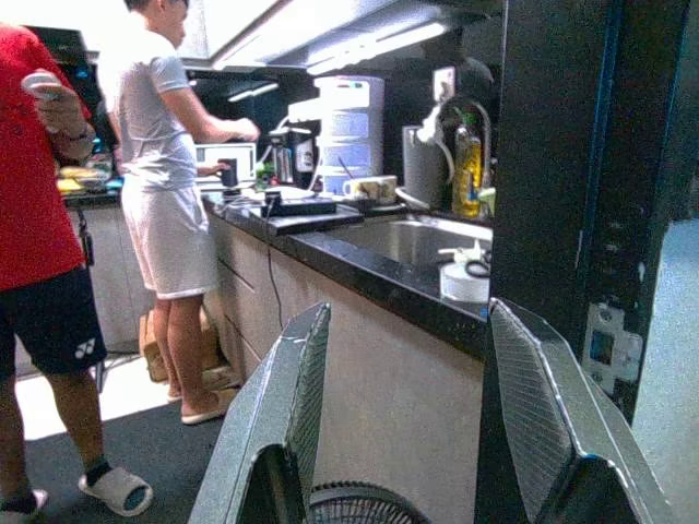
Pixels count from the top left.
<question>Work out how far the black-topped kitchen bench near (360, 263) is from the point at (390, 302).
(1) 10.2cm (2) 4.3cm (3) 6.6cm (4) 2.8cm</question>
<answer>1</answer>
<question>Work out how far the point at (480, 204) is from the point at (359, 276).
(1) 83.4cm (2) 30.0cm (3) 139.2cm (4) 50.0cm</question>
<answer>4</answer>
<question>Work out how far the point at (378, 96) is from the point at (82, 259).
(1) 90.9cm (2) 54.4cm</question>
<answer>1</answer>
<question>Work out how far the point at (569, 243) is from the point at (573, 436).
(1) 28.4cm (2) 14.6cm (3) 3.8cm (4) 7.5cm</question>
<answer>1</answer>
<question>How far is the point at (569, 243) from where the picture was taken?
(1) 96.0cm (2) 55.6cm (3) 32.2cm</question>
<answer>3</answer>
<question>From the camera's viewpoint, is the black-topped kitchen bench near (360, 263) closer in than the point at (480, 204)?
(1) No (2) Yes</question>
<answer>2</answer>
